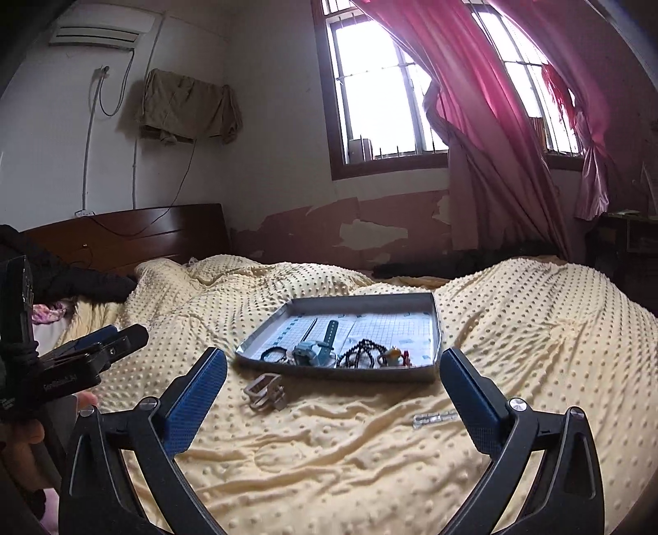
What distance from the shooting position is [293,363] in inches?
16.06

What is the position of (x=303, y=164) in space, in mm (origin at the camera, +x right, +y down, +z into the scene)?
(-162, -675, 1395)

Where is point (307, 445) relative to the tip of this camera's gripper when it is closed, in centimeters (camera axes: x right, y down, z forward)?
(-2.7, 15.1, 10.9)

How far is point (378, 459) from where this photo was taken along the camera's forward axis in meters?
0.202

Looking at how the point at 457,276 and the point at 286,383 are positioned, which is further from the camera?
the point at 457,276

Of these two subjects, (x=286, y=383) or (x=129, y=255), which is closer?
(x=286, y=383)

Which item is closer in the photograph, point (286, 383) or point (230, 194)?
point (286, 383)

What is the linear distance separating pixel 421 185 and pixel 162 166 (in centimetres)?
152.4

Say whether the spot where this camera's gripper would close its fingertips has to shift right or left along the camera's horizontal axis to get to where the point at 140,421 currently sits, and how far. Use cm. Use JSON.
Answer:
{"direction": "left", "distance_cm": 6.1}

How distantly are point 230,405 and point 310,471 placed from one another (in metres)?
0.169

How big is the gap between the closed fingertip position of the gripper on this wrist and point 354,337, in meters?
0.350

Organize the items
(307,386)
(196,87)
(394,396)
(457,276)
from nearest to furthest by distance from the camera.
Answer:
(394,396) < (307,386) < (457,276) < (196,87)

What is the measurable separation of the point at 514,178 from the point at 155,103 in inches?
78.16

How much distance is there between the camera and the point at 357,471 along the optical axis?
0.190 metres

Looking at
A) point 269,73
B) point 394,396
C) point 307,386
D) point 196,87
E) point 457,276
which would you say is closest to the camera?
point 394,396

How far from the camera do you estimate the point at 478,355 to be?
32.9cm

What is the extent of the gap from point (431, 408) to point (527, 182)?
43.37 inches

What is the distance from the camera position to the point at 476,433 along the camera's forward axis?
6.7 centimetres

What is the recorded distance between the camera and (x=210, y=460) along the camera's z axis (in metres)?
0.202

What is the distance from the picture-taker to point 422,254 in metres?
1.229

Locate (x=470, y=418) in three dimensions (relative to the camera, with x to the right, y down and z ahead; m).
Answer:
(0.052, 0.052, 0.073)

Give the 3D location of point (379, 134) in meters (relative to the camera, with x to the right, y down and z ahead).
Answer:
(0.284, -0.835, 1.285)

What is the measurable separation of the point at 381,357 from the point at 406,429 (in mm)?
154

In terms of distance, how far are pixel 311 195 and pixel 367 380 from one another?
1259 millimetres

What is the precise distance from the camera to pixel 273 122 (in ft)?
4.611

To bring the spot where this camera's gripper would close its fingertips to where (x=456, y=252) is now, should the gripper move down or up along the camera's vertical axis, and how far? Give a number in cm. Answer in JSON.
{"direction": "up", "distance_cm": 16.2}

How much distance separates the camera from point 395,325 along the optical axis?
18.65 inches
